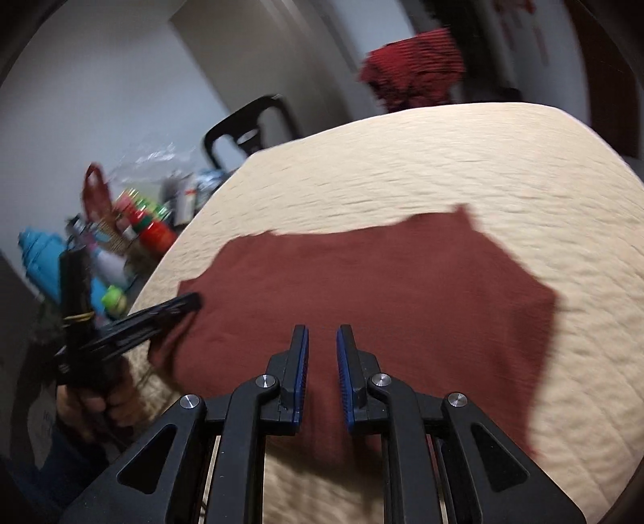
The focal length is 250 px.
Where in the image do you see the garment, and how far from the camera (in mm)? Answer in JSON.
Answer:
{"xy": [382, 290], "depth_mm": 177}

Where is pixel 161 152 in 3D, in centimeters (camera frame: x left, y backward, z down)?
(41.6, -49.8, -31.3)

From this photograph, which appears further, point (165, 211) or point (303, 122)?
point (303, 122)

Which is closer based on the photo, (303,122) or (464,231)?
(464,231)

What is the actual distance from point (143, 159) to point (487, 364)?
727 millimetres

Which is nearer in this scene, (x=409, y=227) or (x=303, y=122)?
(x=409, y=227)

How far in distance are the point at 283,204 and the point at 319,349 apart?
27.0 cm

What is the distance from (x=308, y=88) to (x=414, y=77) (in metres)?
0.487

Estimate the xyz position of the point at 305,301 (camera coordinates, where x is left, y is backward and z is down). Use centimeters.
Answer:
(1.2, -20.0, 2.4)

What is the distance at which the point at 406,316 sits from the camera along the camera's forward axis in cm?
15.4

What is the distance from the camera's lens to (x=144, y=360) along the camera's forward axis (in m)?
0.282

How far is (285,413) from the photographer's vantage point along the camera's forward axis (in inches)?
2.68

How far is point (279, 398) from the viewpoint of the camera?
7.4cm

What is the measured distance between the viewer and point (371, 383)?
0.250 feet

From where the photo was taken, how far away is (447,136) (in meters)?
0.319

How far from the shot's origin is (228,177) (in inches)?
30.06

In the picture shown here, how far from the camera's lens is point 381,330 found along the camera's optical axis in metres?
0.155

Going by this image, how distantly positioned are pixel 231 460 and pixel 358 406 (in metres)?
0.043
